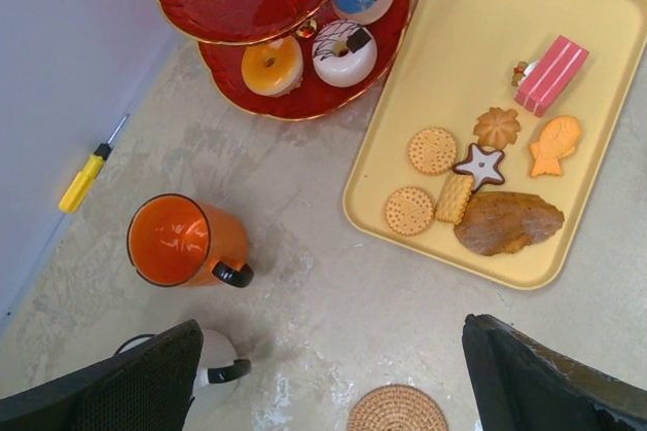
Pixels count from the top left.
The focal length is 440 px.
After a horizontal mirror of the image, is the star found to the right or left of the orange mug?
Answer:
Left.
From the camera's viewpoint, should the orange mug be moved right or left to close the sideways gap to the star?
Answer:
Right.
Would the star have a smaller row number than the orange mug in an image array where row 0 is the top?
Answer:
Yes.
